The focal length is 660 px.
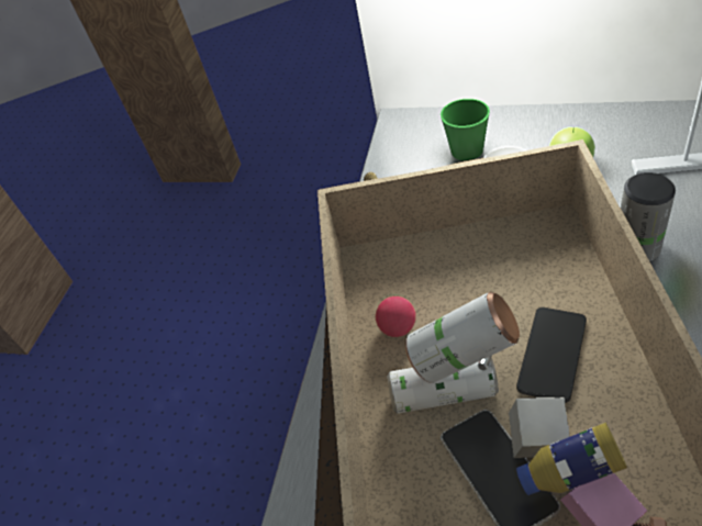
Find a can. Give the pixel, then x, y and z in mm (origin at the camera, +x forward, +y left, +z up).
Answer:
(648, 209), at (858, -396, 72)

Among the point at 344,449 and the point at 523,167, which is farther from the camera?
the point at 523,167

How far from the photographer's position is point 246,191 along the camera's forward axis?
8.021 ft

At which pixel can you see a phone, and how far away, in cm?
(552, 354), 84.6 cm

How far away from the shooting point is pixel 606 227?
0.889m

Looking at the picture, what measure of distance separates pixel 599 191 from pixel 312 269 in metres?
1.306

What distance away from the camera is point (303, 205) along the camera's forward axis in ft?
7.651

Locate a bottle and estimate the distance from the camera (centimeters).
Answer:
(572, 461), 65.0 centimeters

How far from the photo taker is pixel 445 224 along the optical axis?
1.047 m

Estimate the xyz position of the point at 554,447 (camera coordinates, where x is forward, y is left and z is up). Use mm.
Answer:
(670, -212, -193)

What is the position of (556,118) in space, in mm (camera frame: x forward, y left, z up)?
(1203, -379, 268)

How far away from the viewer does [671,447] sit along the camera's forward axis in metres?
0.740

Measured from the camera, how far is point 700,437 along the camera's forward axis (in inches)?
27.45

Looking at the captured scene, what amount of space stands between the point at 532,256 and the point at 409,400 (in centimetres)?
32.2

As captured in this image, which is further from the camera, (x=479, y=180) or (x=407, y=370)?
(x=479, y=180)

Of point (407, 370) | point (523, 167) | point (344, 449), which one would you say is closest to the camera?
point (344, 449)

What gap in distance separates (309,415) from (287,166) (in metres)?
1.744

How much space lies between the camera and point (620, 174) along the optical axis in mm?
1072

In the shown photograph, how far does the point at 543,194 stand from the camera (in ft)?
3.342

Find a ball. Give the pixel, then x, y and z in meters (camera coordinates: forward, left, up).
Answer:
[396,316], at (0.883, -0.061, -0.073)

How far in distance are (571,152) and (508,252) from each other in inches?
6.86
